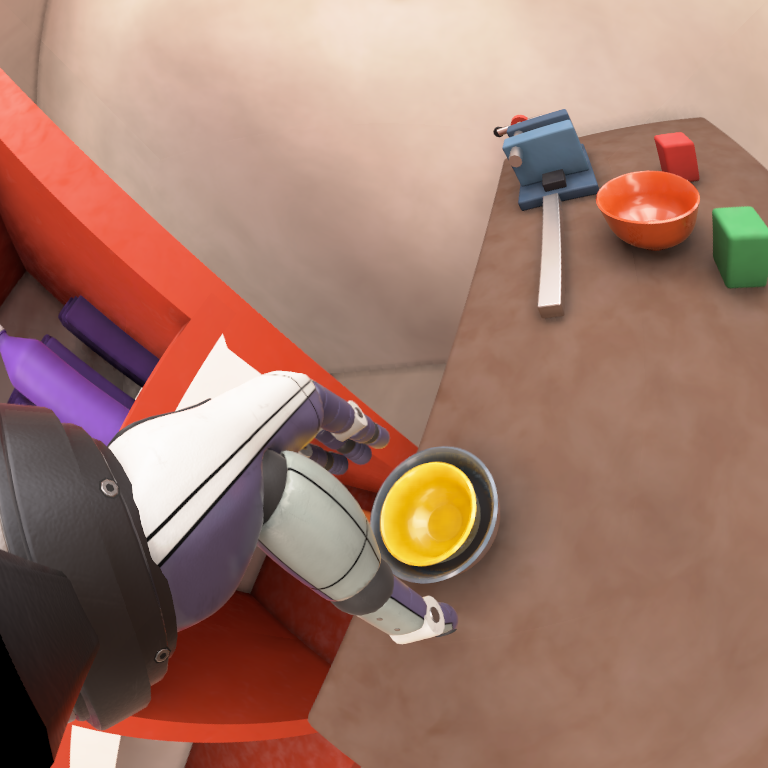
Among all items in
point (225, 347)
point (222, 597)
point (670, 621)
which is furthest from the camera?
point (225, 347)

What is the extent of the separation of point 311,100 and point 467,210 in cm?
53.2

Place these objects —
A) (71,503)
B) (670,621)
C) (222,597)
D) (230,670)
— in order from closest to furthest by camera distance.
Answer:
(71,503) < (222,597) < (670,621) < (230,670)

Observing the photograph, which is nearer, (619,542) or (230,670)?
(619,542)

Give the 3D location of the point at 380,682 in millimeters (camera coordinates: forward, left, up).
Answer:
(186, 3, -235)

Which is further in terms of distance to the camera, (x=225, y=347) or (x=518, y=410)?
(x=225, y=347)

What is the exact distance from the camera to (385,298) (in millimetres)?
1287

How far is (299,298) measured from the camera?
149.7 centimetres

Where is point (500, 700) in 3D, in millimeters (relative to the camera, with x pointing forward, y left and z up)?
(136, -76, -206)

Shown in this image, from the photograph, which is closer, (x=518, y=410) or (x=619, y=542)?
(x=619, y=542)

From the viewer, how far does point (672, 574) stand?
0.403 ft

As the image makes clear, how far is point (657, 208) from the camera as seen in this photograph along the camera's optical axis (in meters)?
0.252

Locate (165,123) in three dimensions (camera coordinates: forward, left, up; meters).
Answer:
(0.751, 0.793, 0.946)

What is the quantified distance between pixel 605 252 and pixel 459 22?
604 millimetres

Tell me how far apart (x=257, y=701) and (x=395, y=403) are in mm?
1341

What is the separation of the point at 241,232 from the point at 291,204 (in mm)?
344

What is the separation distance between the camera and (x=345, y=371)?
2.008 m

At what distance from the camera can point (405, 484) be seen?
244mm

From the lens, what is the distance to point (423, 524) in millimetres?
242

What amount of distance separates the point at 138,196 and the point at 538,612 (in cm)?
196.0

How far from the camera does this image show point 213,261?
1.453 m

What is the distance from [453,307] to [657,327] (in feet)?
3.285

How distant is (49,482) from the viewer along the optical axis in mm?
27
